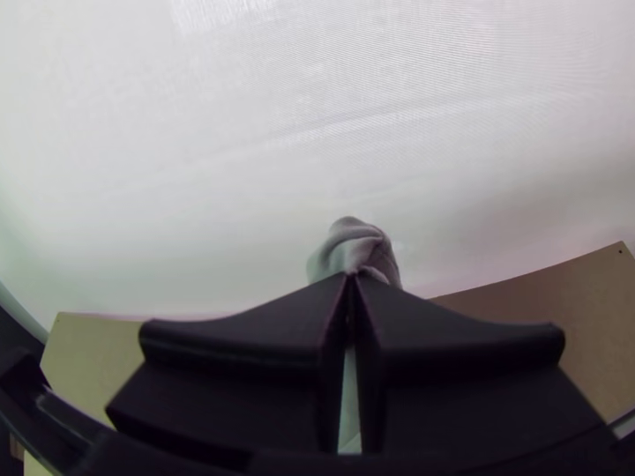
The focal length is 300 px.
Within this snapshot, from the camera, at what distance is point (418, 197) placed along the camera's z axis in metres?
0.30

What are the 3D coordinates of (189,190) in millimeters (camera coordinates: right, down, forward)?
(-138, -47, 300)

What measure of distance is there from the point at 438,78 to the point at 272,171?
17.6cm

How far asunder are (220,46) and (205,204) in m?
0.17

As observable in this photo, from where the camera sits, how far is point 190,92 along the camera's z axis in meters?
0.23

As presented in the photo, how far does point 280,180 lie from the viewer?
0.958 feet

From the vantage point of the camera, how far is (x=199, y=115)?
241 millimetres

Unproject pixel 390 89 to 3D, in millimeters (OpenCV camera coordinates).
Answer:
(59, -123, 225)

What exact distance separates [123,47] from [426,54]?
10.48 inches

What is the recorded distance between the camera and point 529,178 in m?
0.28

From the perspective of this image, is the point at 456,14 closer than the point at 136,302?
Yes

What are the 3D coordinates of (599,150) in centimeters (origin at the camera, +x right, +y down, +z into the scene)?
(35.3, -9.9, 24.5)

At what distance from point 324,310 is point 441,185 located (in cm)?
27.0

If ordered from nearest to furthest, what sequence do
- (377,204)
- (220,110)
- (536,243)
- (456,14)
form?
1. (456,14)
2. (220,110)
3. (377,204)
4. (536,243)

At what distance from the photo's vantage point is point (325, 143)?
26.3cm

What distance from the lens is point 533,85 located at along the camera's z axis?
0.21m

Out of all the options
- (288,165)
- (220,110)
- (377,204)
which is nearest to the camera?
(220,110)

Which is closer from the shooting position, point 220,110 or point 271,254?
point 220,110

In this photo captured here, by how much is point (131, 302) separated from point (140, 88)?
395 mm

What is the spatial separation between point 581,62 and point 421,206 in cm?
24.6

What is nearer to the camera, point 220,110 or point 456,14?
point 456,14

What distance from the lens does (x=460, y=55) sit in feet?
0.65

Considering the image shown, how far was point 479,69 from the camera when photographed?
0.670 feet
